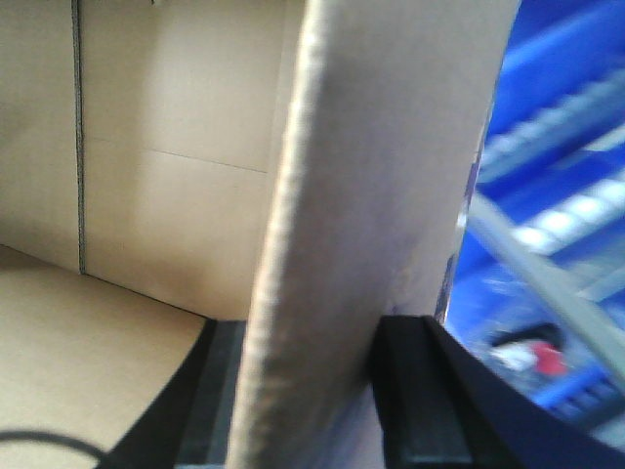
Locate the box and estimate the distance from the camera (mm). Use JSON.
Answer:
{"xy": [380, 175], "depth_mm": 86}

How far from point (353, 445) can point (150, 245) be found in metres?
0.31

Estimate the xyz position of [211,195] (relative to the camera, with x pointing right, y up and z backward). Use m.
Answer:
(-0.076, 0.016, -0.360)

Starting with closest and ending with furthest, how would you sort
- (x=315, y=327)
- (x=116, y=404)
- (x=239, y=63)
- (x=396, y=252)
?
(x=315, y=327), (x=396, y=252), (x=116, y=404), (x=239, y=63)

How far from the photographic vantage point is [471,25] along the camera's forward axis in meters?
0.12

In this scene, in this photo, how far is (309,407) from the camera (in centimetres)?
7.9

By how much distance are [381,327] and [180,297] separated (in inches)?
12.31

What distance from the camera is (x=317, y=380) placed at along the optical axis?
7.9 centimetres

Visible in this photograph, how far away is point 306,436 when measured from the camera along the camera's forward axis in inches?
3.21

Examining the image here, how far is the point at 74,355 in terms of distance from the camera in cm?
30.3

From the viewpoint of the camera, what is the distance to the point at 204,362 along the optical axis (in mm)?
88

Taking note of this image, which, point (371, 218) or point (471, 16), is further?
point (471, 16)

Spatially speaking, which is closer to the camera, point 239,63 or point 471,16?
point 471,16

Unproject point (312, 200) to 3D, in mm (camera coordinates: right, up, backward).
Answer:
(0, 2, -68)

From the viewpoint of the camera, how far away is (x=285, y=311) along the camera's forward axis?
69 millimetres

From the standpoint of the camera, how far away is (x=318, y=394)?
8.1 cm

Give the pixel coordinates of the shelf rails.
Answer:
[547,278]

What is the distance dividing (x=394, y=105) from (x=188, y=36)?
29.8cm

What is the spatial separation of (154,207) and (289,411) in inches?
13.06
